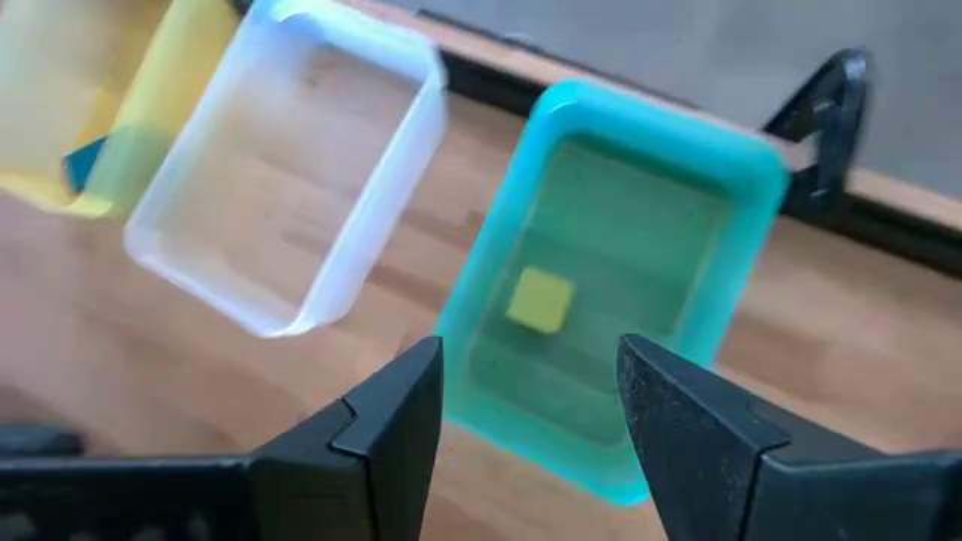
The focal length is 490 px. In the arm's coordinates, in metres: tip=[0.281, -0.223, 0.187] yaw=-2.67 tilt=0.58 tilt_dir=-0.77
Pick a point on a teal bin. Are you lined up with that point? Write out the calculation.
Teal bin: at (737, 166)
Going straight down, the gripper lands at: (572, 359)
Error right in the image ≈ 0.092 m
Error up in the image ≈ 0.103 m
Image right, in the arm's axes = (cos(yaw), sin(yaw)) = (cos(-2.67), sin(-2.67)) = (-0.891, -0.454)
Image up, in the arm's axes = (-sin(yaw), cos(yaw)) = (0.454, -0.891)
Move = error right · image right + error up · image up = 0.092 · (-0.891, -0.454) + 0.103 · (0.454, -0.891) = (-0.035, -0.134) m
New position = tip + move = (0.281, -0.223) + (-0.035, -0.134) = (0.246, -0.357) m
Distance to move = √((-0.035)² + (-0.134)²) = 0.138 m
Lined up (within 0.02 m)? 0.138 ≥ 0.02, so no
